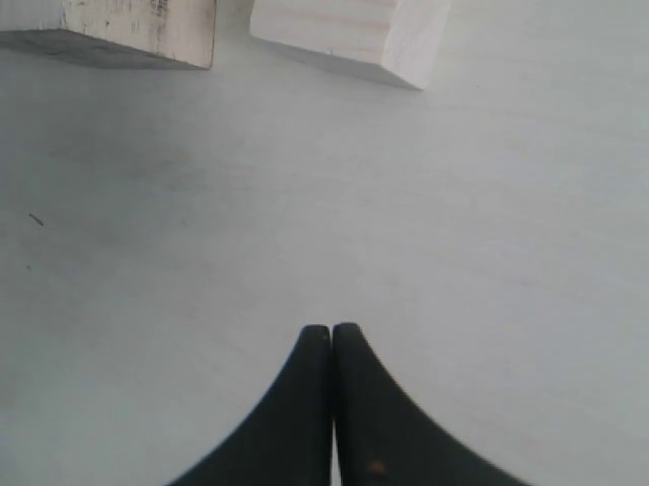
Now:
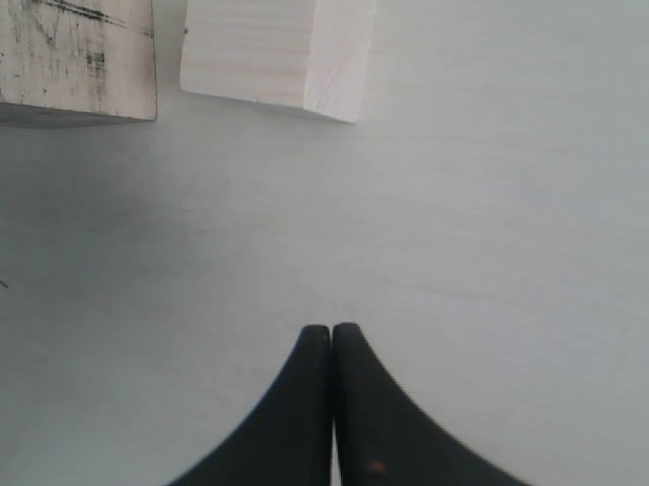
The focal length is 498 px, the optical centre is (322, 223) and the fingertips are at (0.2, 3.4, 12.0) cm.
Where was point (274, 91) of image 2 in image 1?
[351, 44]
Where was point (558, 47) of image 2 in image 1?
out of view
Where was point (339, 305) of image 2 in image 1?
[382, 278]
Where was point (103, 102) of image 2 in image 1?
[162, 43]
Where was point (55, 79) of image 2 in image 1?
[118, 12]
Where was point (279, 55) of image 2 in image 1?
[362, 6]
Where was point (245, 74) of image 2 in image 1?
[322, 24]
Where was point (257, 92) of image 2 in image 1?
[332, 44]
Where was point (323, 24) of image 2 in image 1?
out of view
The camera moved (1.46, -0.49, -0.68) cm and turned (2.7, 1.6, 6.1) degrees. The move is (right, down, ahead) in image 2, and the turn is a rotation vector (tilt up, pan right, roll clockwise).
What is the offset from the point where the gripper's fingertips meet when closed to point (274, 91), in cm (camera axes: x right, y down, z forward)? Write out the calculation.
Match in image 1: (351, 44)
Lens distortion: small
Corrected for the turn = (351, 44) rotated by (-2.7, -1.6, -6.1) degrees = (319, 69)
Disparity in x = 319 - 274 = 45 px
Pixels from centre = 319 - 322 = -3 px
Depth = (focal length * move right - pixels from centre * move ahead) / disparity = (498 * 1.46 - (-3) * (-0.68)) / 45 = (727.08 - 2.04) / 45 = 725.04 / 45 = 16.1 cm
Right of the camera = (x - centre x) * depth / focal length = (274 - 322) * 16.1 / 498 = -1.6 cm
Down from the camera = (y - centre y) * depth / focal length = (91 - 223) * 16.1 / 498 = -4.3 cm
Offset = (right, down, depth) - fingertips = (-1.6, -4.3, 16.1) - (0.2, 3.4, 12.0) = (-1.8, -7.7, 4.1) cm
Between the fingers? no
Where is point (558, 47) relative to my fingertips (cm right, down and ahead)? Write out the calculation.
Match in image 1: out of view, so can't triangulate
Depth ≈ 17.0 cm
Right of the camera ≈ 7.9 cm
Down from the camera ≈ -5.9 cm
Offset = (right, down, depth) - fingertips = (7.9, -5.9, 17.0) - (0.2, 3.4, 12.0) = (7.7, -9.3, 5.0) cm
Between the fingers? no
